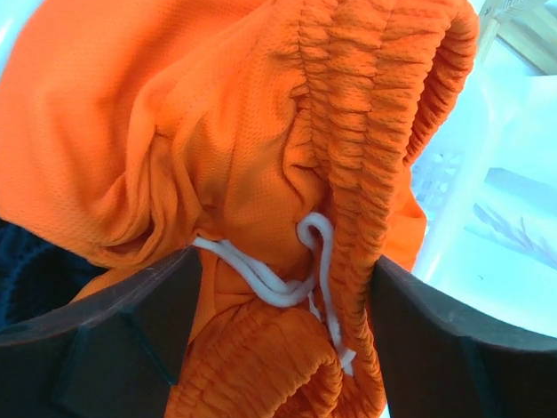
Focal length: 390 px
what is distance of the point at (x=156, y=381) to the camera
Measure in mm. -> 104 mm
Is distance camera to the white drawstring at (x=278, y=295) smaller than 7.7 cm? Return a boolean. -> false
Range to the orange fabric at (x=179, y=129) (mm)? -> 120 mm
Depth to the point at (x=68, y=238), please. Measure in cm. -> 12.0 cm
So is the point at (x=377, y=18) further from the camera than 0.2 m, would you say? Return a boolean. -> false
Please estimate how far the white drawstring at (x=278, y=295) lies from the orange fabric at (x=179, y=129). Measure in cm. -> 6.7 cm
